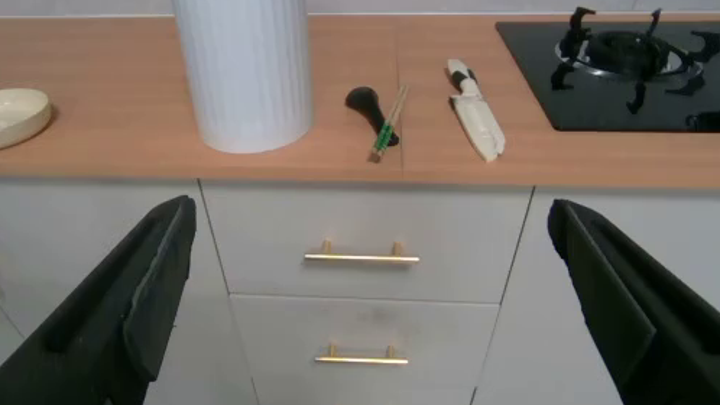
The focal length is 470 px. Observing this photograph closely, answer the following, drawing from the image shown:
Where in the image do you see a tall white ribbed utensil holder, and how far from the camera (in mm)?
(242, 52), 467 mm

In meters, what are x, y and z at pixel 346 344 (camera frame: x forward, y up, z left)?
(0.725, -0.221, 0.021)

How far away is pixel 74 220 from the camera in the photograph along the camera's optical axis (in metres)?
0.588

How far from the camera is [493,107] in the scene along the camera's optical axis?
0.626 meters

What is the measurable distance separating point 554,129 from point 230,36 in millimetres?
388

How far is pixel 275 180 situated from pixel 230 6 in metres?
0.175

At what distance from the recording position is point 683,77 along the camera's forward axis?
2.297ft

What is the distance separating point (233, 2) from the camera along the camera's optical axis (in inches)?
17.26

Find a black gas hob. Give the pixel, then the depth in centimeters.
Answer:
(662, 64), 71.0 centimeters

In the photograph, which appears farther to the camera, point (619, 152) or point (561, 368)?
point (561, 368)

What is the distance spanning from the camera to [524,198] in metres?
0.541

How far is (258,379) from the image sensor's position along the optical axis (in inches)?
31.56

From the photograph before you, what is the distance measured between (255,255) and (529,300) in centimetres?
37.4

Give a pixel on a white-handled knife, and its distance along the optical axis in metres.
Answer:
(473, 109), 0.591 metres

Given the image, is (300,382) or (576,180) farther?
(300,382)

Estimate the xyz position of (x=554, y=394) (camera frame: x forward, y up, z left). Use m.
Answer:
(0.797, -0.324, -0.328)

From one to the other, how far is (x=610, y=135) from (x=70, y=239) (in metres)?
0.696

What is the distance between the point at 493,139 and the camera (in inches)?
21.34

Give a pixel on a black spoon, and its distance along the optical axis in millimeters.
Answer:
(373,106), 588 millimeters

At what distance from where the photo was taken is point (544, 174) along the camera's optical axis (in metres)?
0.518
